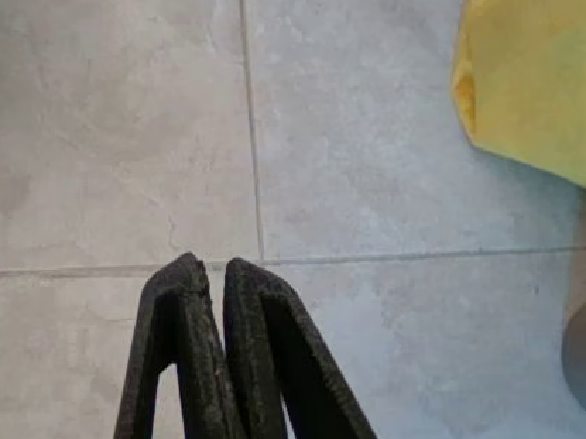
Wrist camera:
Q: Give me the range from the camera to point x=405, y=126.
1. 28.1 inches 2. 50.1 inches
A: 1. 28.1 inches
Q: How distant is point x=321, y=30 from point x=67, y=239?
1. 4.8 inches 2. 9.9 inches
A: 2. 9.9 inches
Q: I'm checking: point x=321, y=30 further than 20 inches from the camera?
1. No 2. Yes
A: 2. Yes
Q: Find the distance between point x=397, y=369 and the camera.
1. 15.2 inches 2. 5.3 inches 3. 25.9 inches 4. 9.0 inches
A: 3. 25.9 inches
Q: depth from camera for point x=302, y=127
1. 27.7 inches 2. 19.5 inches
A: 1. 27.7 inches
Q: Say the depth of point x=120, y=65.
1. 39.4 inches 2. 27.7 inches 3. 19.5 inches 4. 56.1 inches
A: 2. 27.7 inches
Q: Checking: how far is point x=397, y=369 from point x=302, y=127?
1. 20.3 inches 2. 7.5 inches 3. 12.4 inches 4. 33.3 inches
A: 2. 7.5 inches
